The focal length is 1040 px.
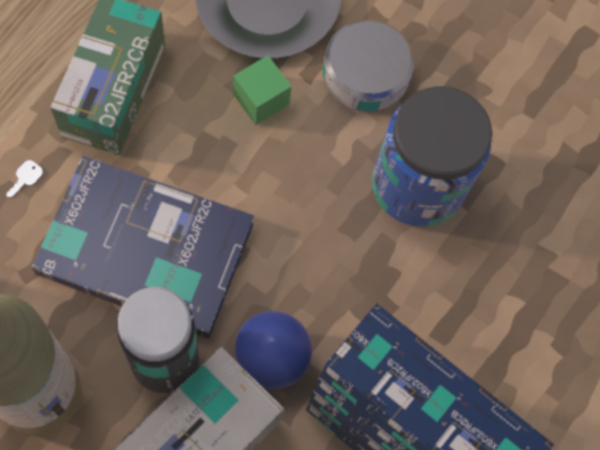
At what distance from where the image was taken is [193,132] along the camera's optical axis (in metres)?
1.00

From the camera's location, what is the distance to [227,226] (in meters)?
0.94

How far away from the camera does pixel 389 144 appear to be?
0.89 meters

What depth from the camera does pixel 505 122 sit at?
3.345 feet

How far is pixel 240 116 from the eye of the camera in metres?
1.00

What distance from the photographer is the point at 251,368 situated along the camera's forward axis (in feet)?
2.86

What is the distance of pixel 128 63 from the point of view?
0.94m

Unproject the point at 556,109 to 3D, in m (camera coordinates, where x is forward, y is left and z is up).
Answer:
(1.028, -0.246, 0.111)

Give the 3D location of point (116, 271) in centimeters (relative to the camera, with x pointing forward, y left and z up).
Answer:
(92.1, 16.5, -4.2)

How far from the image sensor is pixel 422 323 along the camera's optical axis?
37.32 inches

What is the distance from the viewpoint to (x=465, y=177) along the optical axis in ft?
2.88

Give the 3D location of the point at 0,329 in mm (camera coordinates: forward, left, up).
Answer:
(679, 200, -70)
